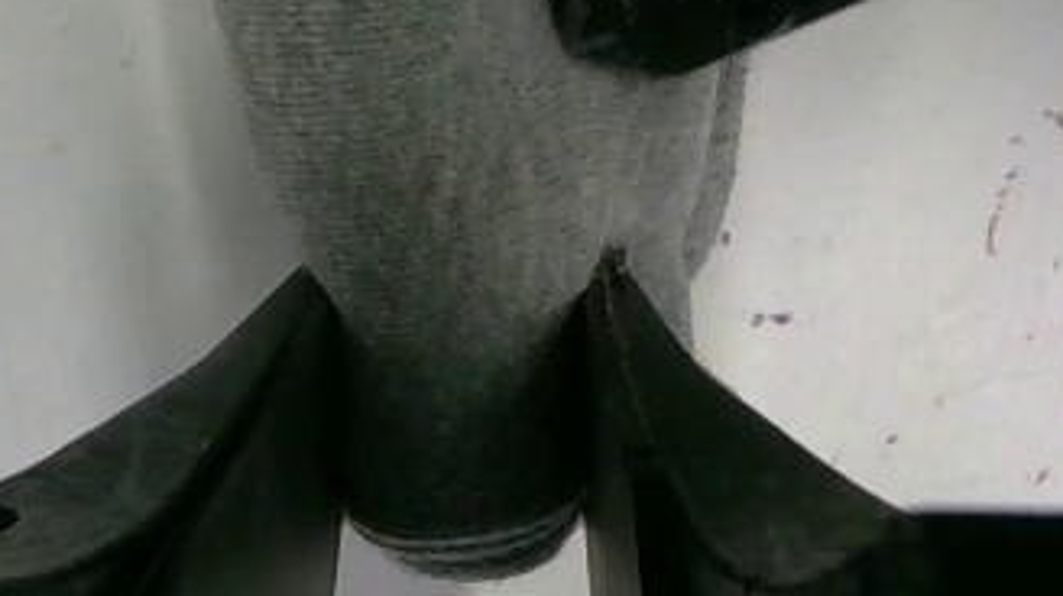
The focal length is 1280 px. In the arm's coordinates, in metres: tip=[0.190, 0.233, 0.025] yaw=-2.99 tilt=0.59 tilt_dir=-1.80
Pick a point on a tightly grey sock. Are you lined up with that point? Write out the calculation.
Tightly grey sock: at (458, 166)
Where the gripper would land: (463, 284)
Gap right in the picture ≈ -0.005 m
Gap up in the picture ≈ 0.024 m
Picture right, in the arm's axes = (cos(yaw), sin(yaw)) = (cos(-2.99), sin(-2.99)) = (-0.989, -0.151)
Picture up, in the arm's axes = (-sin(yaw), cos(yaw)) = (0.151, -0.989)
Move = gap right × picture right + gap up × picture up = -0.005 × (-0.989, -0.151) + 0.024 × (0.151, -0.989) = (0.009, -0.023) m
Goal = tip + move = (0.190, 0.233) + (0.009, -0.023) = (0.199, 0.210) m
Length of the move = √(0.009² + (-0.023)²) = 0.025 m
Lined up (within 0.02 m)? 0.025 ≥ 0.02, so no
